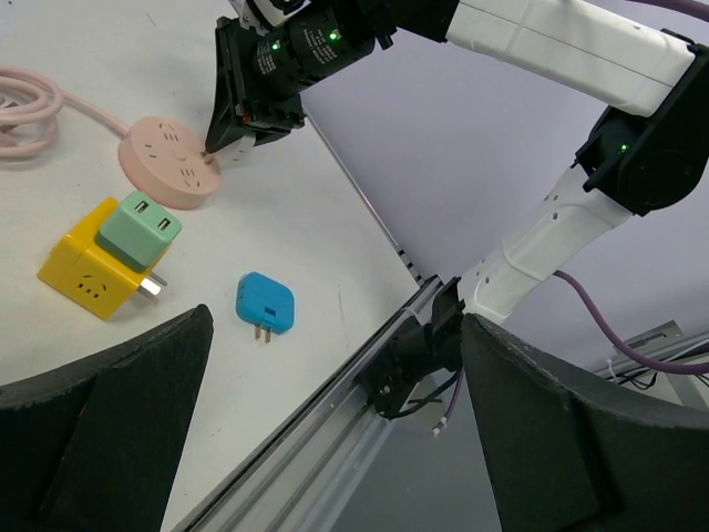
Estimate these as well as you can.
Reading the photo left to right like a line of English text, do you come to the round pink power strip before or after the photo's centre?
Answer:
Before
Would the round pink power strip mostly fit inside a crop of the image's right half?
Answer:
No
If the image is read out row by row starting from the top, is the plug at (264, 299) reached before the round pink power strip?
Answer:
No
